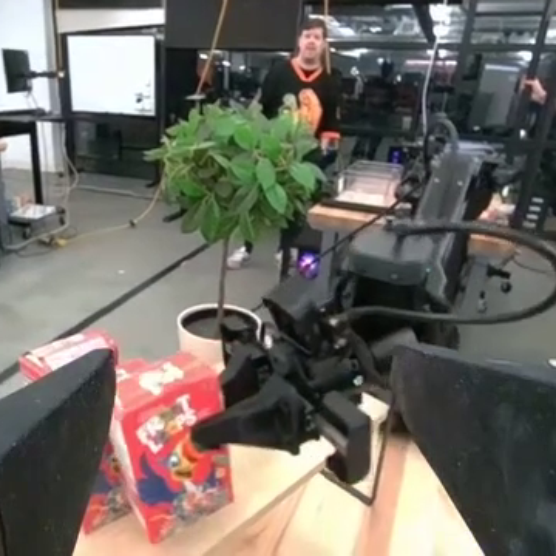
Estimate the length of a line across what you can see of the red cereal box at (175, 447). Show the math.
True span ≈ 13.2 cm
Opposite edges: (152, 364), (195, 519)
Apparent span = √((195 - 152)² + (519 - 364)²) = 161 px
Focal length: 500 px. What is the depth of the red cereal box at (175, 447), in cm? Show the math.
Distance from the camera = focal length × true span / apparent span = 500 × 13.2 / 161 = 41.0 cm
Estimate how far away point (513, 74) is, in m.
2.54
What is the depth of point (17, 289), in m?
2.97
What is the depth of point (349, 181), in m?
2.29
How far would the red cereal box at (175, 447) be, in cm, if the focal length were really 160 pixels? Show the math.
Distance from the camera = focal length × true span / apparent span = 160 × 13.2 / 161 = 13.1 cm
